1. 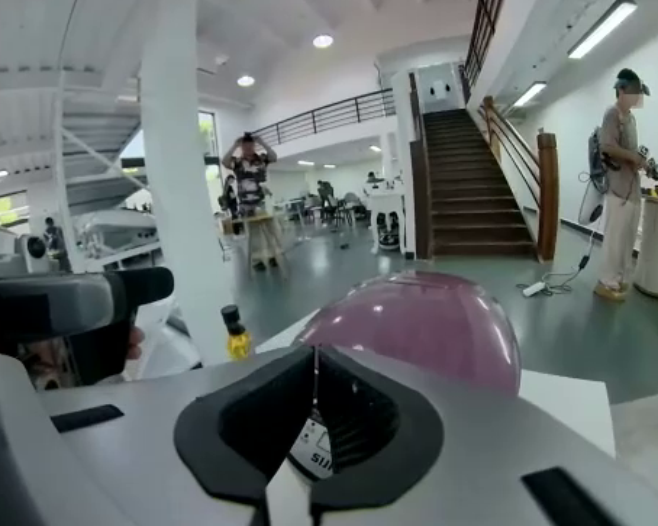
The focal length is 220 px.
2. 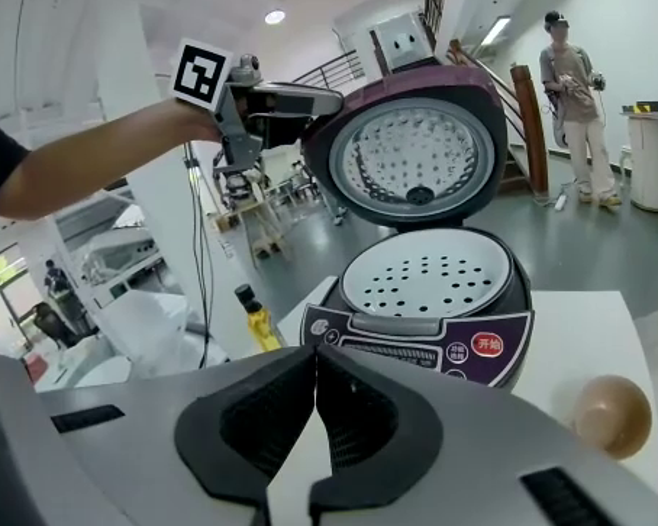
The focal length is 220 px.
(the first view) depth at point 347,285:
7ft.
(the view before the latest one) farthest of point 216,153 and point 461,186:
Point 216,153.
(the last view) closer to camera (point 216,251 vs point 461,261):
Point 461,261.
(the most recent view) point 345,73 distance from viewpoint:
15ft.
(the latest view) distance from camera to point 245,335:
4ft.
